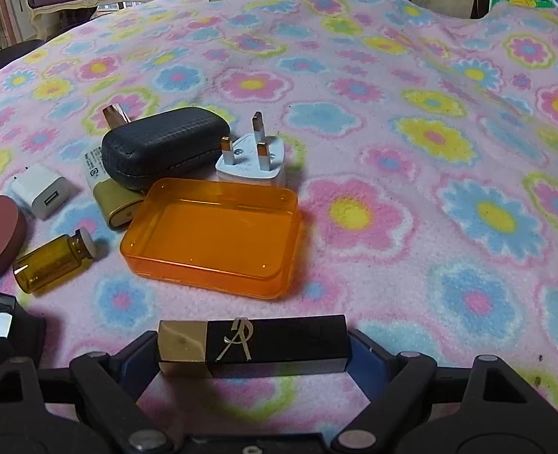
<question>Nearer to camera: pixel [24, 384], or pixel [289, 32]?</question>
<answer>It looks like pixel [24, 384] is nearer.</answer>
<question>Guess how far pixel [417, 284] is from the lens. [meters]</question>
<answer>About 0.170 meters.</answer>
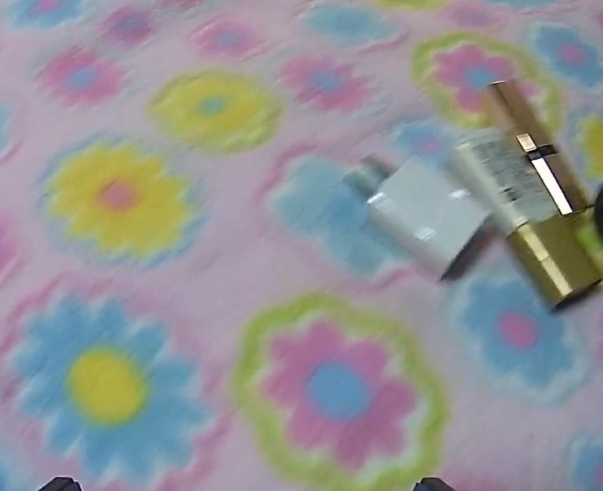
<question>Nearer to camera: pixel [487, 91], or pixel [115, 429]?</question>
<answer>It looks like pixel [115, 429] is nearer.</answer>
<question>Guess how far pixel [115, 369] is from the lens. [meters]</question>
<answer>About 0.205 meters.</answer>
